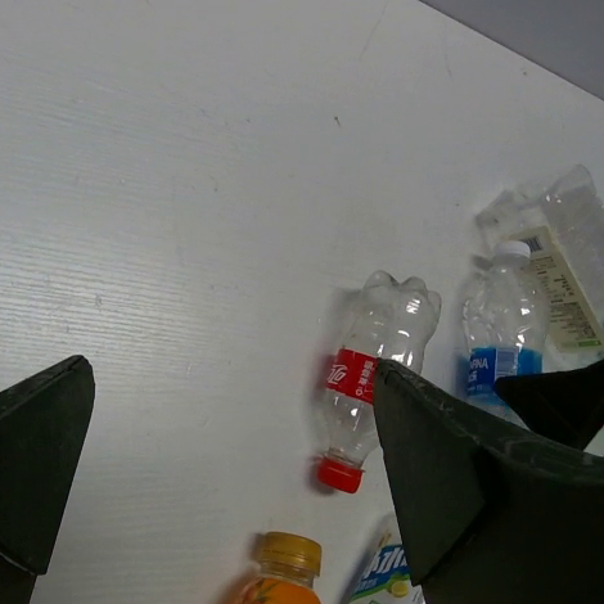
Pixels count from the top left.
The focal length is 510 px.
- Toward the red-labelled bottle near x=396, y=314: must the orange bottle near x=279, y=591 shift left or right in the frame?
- right
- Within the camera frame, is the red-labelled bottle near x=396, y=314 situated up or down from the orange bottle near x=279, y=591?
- up
